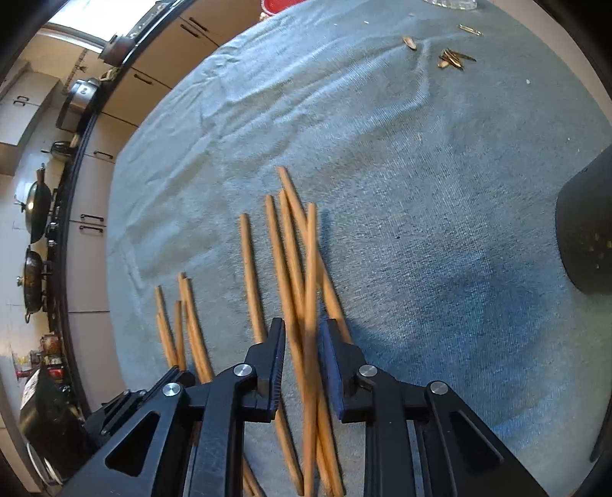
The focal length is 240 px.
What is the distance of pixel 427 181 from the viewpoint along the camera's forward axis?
114 mm

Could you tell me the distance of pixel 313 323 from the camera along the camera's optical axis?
134 mm

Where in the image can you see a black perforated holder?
[585, 237]

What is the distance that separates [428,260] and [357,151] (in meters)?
0.08

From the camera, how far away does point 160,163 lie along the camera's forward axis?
0.780ft

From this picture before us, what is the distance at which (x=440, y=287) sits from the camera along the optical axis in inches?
4.30

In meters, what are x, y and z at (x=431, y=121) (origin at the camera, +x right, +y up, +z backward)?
(0.083, 0.091, -0.112)

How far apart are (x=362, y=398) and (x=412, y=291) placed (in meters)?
0.07

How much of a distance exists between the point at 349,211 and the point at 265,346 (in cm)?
8.8

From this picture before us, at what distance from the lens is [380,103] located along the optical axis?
12.7cm

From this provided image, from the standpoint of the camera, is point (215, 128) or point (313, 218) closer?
point (313, 218)

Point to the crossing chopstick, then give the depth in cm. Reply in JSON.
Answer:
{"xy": [312, 267], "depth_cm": 13.5}

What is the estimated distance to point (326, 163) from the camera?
14.2 cm

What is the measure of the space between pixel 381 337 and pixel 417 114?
0.14 meters

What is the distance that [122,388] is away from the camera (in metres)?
0.64

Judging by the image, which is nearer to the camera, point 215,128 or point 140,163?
point 215,128

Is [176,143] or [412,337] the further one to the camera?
[176,143]

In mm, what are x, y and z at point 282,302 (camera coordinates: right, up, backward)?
(-12, -24, -144)

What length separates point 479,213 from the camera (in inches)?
3.94
